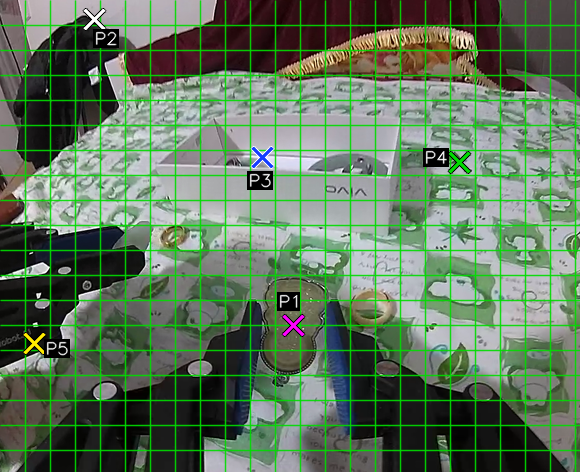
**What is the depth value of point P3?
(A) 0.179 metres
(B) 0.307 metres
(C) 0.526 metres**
(B)

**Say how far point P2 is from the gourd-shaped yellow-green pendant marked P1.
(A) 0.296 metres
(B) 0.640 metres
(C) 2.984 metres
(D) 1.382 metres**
(D)

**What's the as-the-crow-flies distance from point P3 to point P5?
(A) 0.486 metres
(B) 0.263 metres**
(B)

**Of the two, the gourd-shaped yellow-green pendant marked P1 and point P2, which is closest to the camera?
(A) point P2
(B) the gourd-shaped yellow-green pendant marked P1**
(B)

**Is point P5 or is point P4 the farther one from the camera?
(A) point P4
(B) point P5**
(A)

